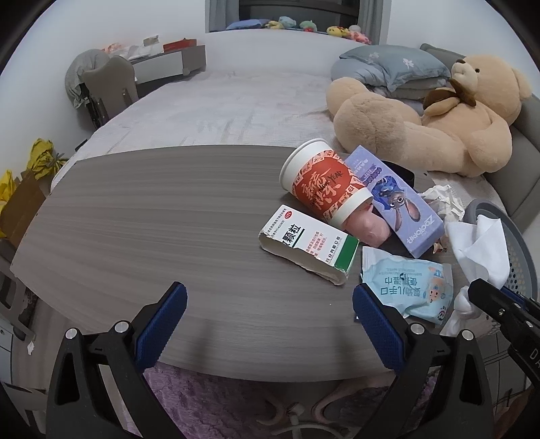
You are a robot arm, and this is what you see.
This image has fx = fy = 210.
Find the distance between the spot at (109, 183) and the camera. A rough figure will do.
Answer:
259 mm
The spot at (151, 269) and the spot at (433, 124): which of them is farther from the lens?
Answer:
the spot at (433, 124)
What's the z-distance of the spot at (149, 346) from the camera? A rough figure will do.
Answer:
63 mm
distance from camera to the spot at (237, 240)? A rough figure will do.
Answer:
201 mm
Determine whether the spot at (316, 196) is positioned at a distance of less than 380 mm from the camera. Reply YES or NO.
Answer:
YES
I'm checking: the spot at (333, 157) further than 150 mm from the camera? Reply YES or NO.
Answer:
YES
